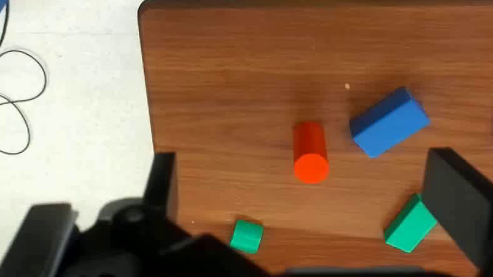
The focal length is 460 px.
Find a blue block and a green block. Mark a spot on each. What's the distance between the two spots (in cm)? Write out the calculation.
Blue block: pixel (395, 117), depth ≈ 39.4 cm
Green block: pixel (412, 225), depth ≈ 45.7 cm
Offset across the image ≈ 11.5 cm
Depth offset = 45.7 − 39.4 = 6.3 cm
Straight-line distance = √(offset across the image² + depth offset²) = √(11.5² + 6.3²) = 13.1 cm
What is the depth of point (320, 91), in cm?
42.1
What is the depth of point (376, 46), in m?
0.396
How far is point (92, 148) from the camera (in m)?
1.449
